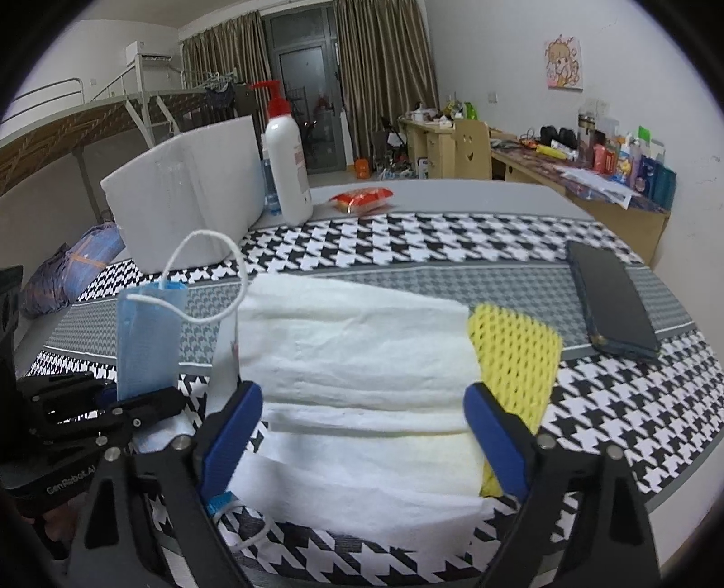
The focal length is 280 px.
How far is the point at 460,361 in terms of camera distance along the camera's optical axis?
115 millimetres

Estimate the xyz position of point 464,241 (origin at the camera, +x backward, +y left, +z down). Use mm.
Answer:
(-273, -108, -71)

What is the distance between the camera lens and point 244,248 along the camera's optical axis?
1.035 feet

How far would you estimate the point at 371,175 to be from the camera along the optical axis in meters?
3.158

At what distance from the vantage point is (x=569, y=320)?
17.3 centimetres

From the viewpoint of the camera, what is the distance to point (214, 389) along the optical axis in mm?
153

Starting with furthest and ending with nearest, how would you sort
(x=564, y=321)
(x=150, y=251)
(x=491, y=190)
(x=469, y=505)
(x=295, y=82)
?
1. (x=295, y=82)
2. (x=491, y=190)
3. (x=150, y=251)
4. (x=564, y=321)
5. (x=469, y=505)

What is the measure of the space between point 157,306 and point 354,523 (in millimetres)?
137

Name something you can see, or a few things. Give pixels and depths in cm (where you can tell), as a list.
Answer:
- folded white cloth (357, 343): 12.3 cm
- yellow foam net (516, 357)
- dark phone (612, 303)

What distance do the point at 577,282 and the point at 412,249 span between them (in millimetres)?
167

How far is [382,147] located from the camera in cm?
285.0

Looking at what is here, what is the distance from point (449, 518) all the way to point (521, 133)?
195.7 centimetres

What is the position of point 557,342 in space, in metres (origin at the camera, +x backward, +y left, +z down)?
(-0.143, -0.123, 0.021)

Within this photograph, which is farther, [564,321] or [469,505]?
[564,321]

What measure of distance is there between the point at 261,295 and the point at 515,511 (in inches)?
6.47

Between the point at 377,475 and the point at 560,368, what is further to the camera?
the point at 560,368

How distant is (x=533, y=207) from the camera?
0.344 metres

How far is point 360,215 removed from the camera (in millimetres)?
344
